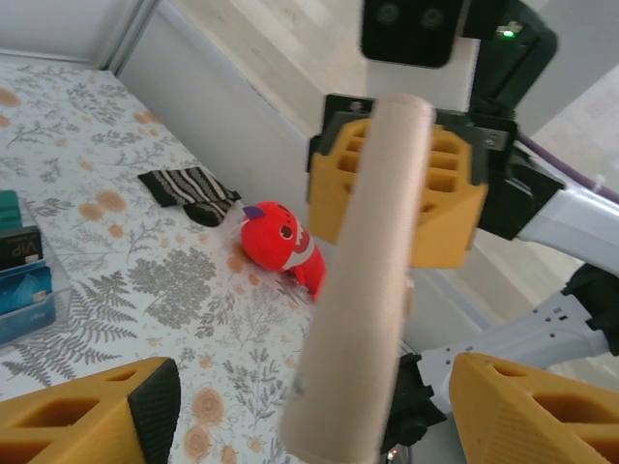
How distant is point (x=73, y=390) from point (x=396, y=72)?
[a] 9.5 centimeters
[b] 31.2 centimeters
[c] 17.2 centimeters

[c]

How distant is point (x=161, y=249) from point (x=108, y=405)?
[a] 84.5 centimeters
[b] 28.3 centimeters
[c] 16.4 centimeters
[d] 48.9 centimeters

[d]

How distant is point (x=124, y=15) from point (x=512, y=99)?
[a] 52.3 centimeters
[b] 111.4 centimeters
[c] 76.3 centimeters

[c]

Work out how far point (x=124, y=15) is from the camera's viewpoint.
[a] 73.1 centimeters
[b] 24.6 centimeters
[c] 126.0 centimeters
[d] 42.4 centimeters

[a]

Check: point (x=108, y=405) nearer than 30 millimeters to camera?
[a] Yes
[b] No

[b]

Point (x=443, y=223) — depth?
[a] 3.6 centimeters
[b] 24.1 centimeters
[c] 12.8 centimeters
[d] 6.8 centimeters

[c]

